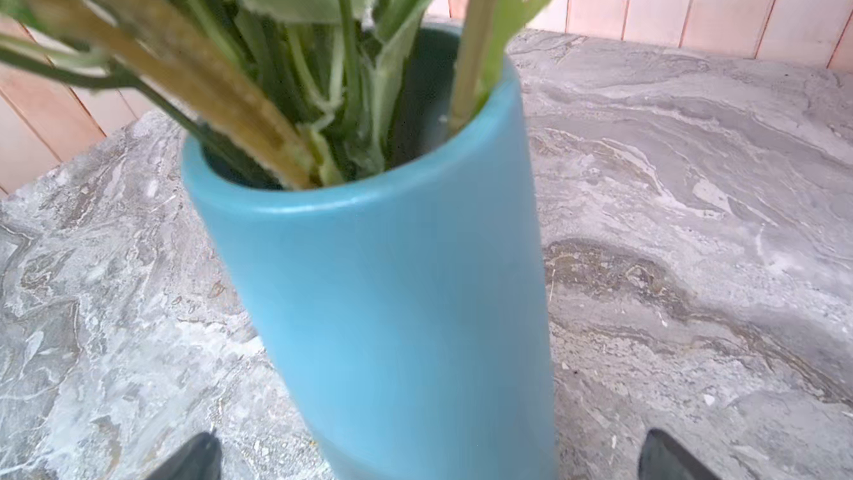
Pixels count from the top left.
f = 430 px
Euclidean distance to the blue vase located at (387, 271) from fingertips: 0.046 meters
